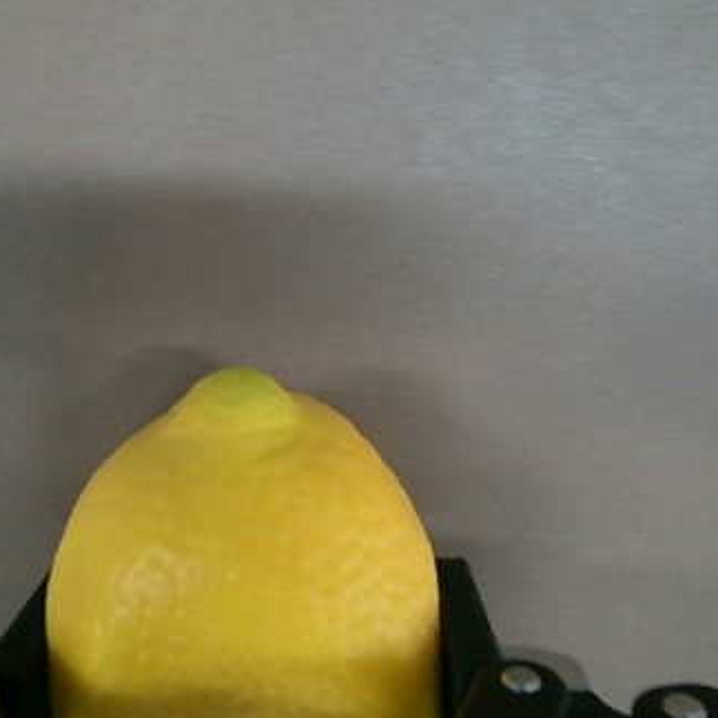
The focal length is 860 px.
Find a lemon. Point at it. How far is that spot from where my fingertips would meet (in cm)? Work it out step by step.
Where the fingertips would meet: pixel (259, 597), depth: about 16.4 cm
Lemon: pixel (244, 601), depth: about 11.8 cm
Ahead = object depth - fingertip depth = 11.8 - 16.4 = -4.6 cm
Right of the fingertips: about 0.1 cm
Down from the fingertips: about -1.6 cm
Straight-line distance = sqrt(ahead^2 + right^2 + down^2) = sqrt((-4.6)^2 + 0.1^2 + (-1.6)^2) = 4.9 cm
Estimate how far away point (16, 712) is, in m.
0.117
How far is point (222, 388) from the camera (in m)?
0.136
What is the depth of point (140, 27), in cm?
15.4
